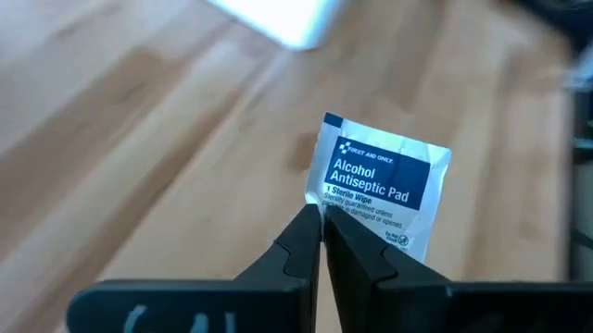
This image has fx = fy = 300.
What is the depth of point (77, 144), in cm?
18.8
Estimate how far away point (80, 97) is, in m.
0.199
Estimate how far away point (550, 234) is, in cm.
28.3
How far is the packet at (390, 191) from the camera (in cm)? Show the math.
Real size ≈ 4.9 cm
Edge pixels: (312, 168), (437, 206)
Size in the image = √((437 − 312)² + (206 − 168)²) = 131 px
Depth = focal length × real size / size in the image = 300 × 4.9 / 131 = 11.2 cm
